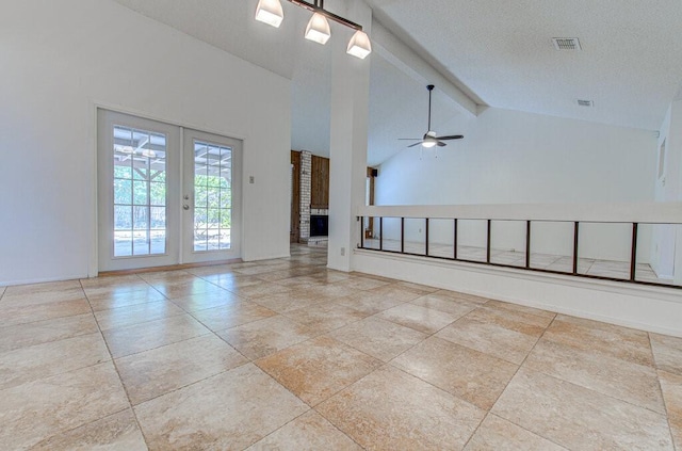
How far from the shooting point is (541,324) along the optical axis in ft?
7.79

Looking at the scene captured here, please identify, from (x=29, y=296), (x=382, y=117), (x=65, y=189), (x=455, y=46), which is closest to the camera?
(x=29, y=296)

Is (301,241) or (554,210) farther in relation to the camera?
(301,241)

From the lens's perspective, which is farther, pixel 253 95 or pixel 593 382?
pixel 253 95

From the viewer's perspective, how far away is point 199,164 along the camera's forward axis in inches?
181

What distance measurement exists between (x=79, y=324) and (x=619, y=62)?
18.5ft

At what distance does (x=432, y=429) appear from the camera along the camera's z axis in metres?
1.18

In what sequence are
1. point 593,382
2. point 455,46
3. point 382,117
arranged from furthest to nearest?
point 382,117, point 455,46, point 593,382

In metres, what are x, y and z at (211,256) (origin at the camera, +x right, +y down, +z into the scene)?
(-2.06, 0.49, 4.77)

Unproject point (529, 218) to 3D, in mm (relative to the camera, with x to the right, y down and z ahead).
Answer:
(1805, -72, 2877)

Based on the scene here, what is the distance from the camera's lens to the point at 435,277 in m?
3.54

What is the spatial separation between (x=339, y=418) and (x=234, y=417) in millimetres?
428

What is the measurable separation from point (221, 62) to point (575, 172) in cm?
720

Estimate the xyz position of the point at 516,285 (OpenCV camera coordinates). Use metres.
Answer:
(1.72, 0.59, 2.94)

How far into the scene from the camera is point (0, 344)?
1.82 m

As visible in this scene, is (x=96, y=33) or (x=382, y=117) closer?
(x=96, y=33)

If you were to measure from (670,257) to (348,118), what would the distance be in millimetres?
4821

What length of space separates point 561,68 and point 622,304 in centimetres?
315

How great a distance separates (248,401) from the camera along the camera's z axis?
52.5 inches

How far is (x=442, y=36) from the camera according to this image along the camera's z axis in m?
4.30

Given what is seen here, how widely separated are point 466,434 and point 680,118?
520 centimetres

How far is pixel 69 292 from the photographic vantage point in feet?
9.67

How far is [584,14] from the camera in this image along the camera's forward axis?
279cm
